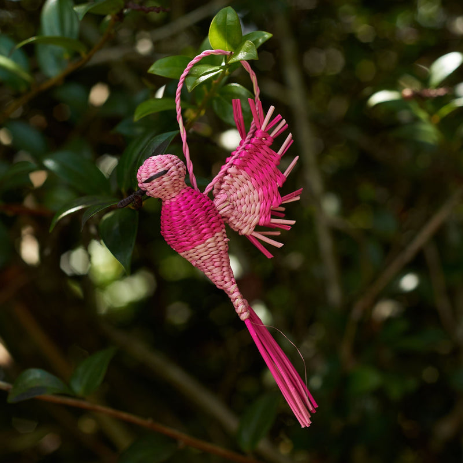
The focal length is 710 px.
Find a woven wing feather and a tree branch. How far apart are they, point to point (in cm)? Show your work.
Woven wing feather: pixel (256, 179), depth ≈ 32.8 cm
Tree branch: pixel (309, 158), depth ≈ 62.4 cm
Gap across the image ≈ 7.0 cm
Depth gap = 62.4 - 32.8 = 29.6 cm
Total distance = √(gap across the image² + depth gap²) = √(7.0² + 29.6²) = 30.4 cm
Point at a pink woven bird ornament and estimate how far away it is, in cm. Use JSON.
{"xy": [232, 209], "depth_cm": 33.0}
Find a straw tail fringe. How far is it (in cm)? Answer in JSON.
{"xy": [282, 371], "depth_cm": 33.2}
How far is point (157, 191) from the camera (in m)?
0.31
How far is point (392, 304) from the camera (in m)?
0.64
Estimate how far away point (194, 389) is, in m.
0.60
